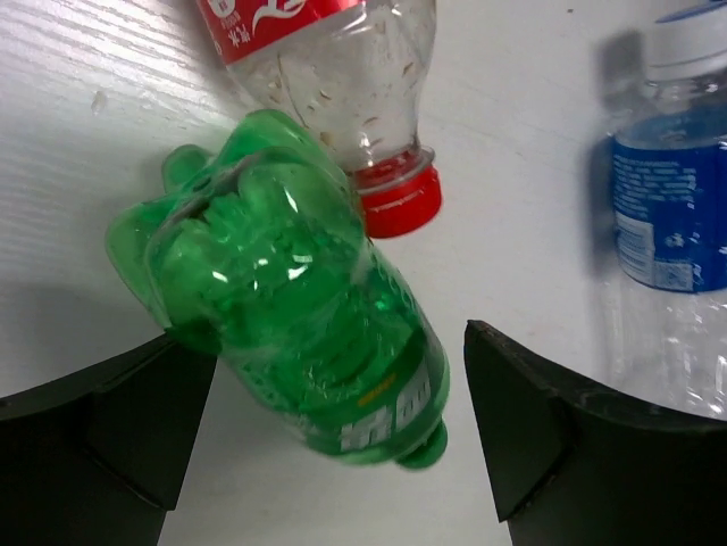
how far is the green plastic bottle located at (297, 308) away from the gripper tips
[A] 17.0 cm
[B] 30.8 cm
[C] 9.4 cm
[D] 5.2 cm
D
